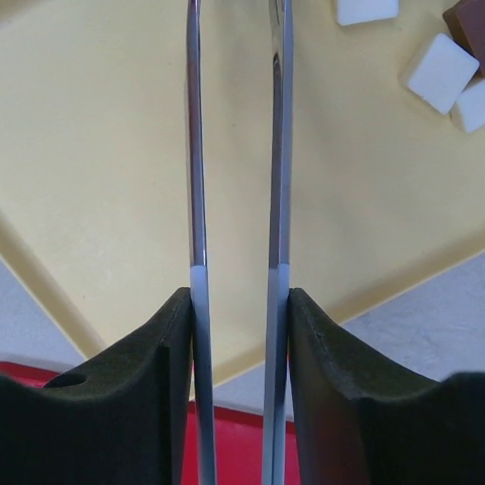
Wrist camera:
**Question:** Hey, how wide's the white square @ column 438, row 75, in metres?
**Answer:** approx. 0.028 metres

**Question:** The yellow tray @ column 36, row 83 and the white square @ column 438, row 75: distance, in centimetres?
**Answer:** approx. 18.3 centimetres

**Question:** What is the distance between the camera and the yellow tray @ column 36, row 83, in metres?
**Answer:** approx. 0.193 metres

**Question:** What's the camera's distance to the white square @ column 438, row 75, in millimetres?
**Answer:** approx. 204 millimetres

